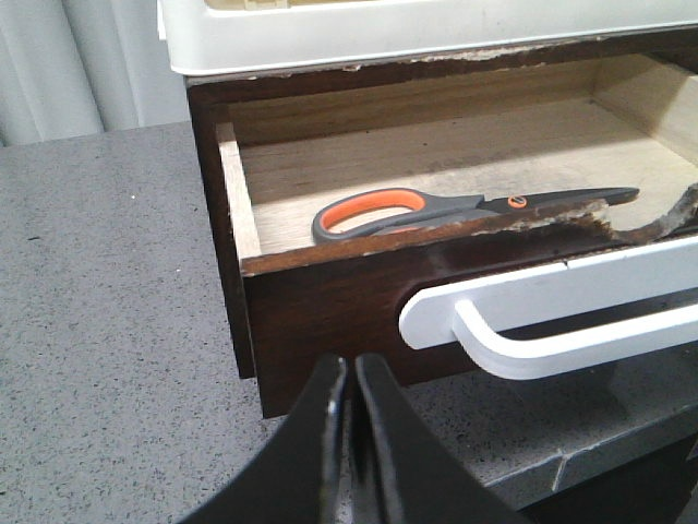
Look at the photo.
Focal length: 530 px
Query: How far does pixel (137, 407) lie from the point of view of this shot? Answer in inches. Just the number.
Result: 13.4
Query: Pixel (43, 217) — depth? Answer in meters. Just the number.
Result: 0.516
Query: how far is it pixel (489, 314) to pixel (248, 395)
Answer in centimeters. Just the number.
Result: 21.0
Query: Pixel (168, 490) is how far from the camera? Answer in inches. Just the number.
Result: 11.7
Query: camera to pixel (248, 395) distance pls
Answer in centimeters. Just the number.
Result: 34.7
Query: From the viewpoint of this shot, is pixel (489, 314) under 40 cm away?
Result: Yep.
